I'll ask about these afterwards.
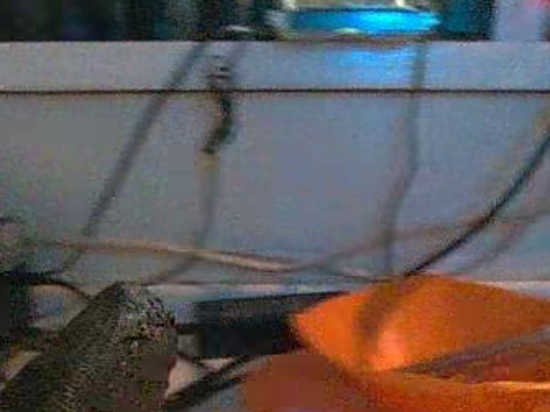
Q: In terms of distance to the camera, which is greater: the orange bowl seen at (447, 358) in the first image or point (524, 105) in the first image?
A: Point (524, 105) in the first image
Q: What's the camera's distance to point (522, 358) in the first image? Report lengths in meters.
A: 0.397 meters
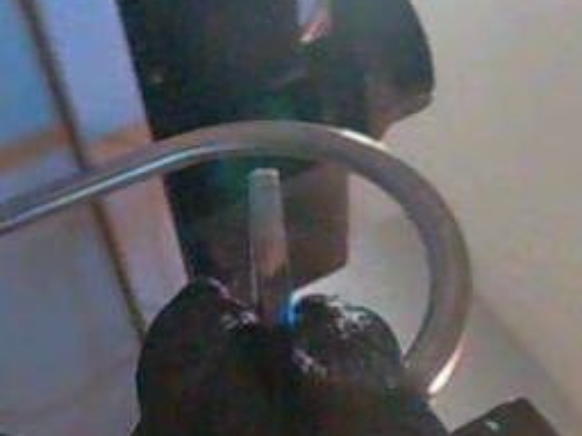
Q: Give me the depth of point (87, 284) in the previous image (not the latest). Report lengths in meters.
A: 0.564 meters
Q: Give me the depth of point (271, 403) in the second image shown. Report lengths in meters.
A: 0.076 meters
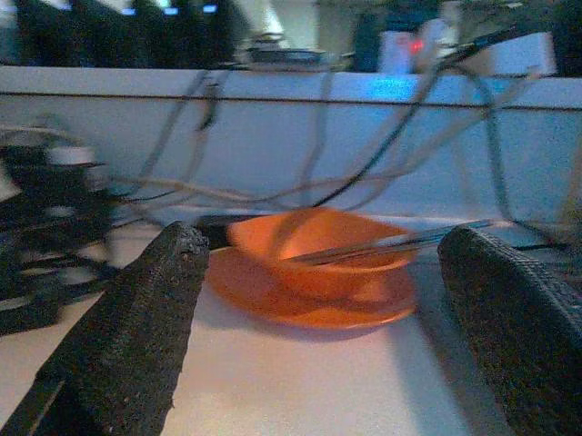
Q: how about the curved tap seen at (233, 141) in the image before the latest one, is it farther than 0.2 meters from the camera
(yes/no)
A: Yes
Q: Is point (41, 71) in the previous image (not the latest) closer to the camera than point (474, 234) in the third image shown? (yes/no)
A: No
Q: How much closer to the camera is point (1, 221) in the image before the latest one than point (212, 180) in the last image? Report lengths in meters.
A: 0.141 meters
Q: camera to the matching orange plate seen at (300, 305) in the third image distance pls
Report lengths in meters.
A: 0.356 meters
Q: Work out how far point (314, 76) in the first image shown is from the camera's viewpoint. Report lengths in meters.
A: 0.522 meters
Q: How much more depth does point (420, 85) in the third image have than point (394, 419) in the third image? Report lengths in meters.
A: 0.235 meters
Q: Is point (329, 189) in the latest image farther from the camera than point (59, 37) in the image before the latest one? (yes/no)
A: Yes
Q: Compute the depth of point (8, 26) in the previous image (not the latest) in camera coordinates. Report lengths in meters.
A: 0.424 meters
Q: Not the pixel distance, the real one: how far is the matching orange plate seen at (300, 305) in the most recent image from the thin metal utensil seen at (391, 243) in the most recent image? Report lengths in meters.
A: 0.112 meters
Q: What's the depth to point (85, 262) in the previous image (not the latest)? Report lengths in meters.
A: 0.568 meters
